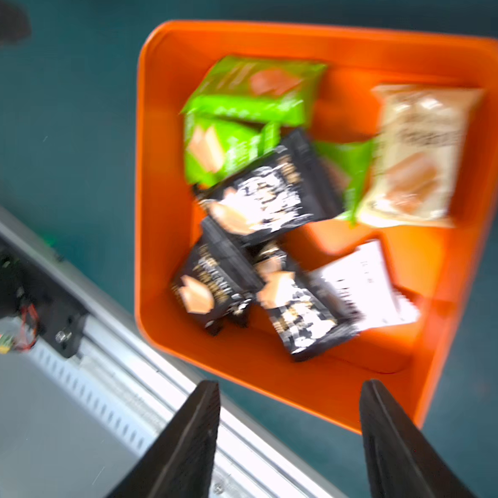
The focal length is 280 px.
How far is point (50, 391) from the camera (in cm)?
34.4
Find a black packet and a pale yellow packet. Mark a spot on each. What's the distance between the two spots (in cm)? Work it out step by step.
Black packet: at (281, 193), depth ≈ 17.0 cm
Pale yellow packet: at (425, 114), depth ≈ 15.1 cm
Gap in the image plane ≈ 8.4 cm
Depth gap = 17.0 - 15.1 = 1.9 cm
Distance = √(gap in the image plane² + depth gap²) = √(8.4² + 1.9²) = 8.6 cm
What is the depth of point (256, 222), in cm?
17.9
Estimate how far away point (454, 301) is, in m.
0.14
